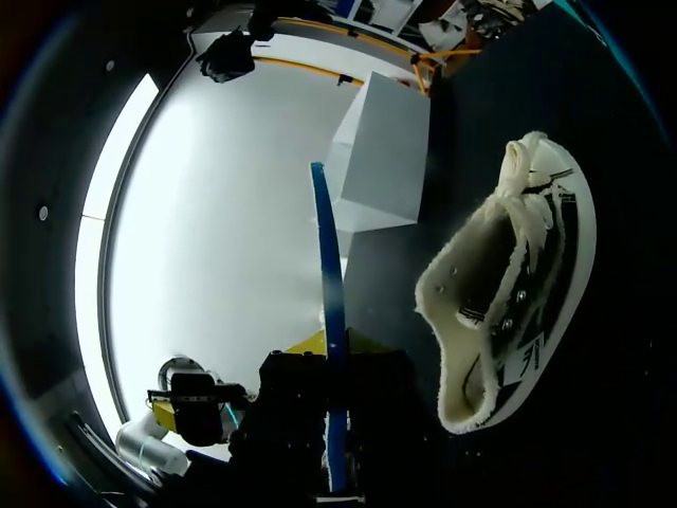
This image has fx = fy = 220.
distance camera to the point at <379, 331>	16.0 inches
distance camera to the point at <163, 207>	50.7 inches
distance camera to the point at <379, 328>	16.1 inches
